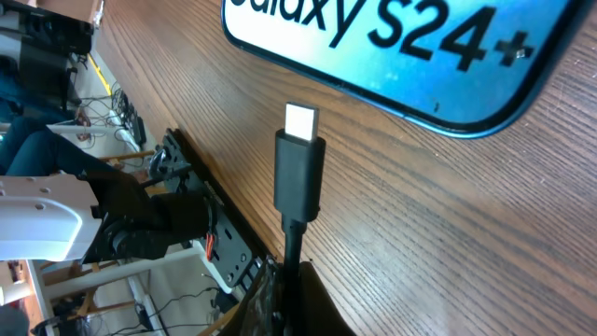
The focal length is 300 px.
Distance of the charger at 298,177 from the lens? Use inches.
About 3.2 in.
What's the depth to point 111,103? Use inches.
About 98.6 in.
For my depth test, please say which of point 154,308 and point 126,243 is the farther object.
Point 154,308.
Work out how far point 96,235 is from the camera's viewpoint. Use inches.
About 9.8 in.
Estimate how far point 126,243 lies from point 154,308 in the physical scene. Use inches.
About 88.5 in.
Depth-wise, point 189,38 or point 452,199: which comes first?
Point 452,199.
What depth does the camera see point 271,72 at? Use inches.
About 13.8 in.
